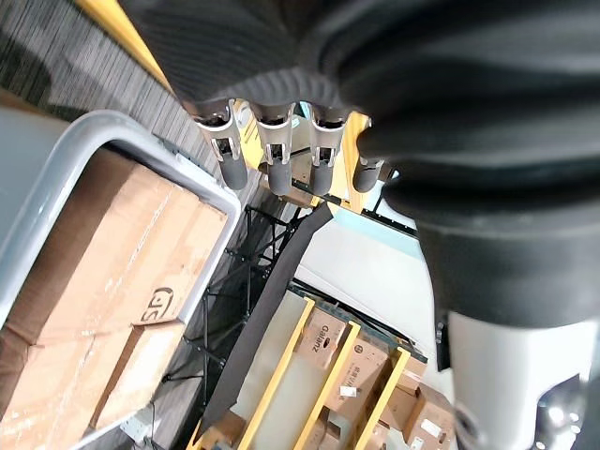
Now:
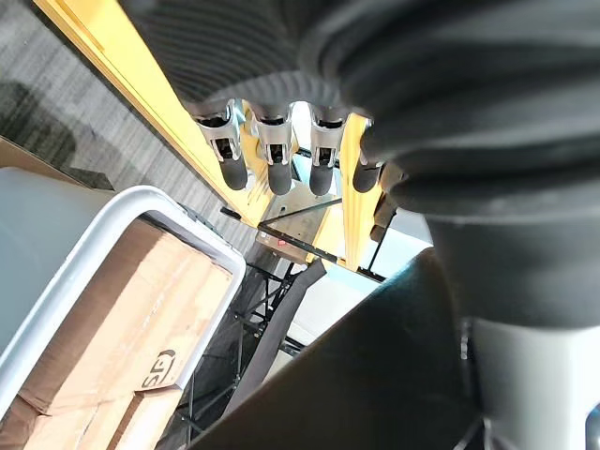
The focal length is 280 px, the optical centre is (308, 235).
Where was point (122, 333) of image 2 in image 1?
[107, 269]
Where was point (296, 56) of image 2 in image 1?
on the gripper
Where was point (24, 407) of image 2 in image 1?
[16, 338]
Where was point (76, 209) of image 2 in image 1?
[38, 139]
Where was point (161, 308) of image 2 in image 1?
[148, 246]
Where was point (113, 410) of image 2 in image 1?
[112, 341]
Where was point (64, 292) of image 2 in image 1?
[32, 226]
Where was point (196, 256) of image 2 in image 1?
[180, 193]
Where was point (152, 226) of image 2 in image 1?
[123, 158]
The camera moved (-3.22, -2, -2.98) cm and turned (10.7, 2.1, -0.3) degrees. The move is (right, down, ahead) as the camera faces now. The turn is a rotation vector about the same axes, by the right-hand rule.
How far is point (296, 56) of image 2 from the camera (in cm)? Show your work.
In image 1: it moves with the camera, so can't triangulate
Depth ~ 6.2 cm
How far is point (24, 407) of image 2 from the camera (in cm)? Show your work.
In image 1: (16, 338)
Lens distortion: too large to triangulate
Depth ~ 32.0 cm
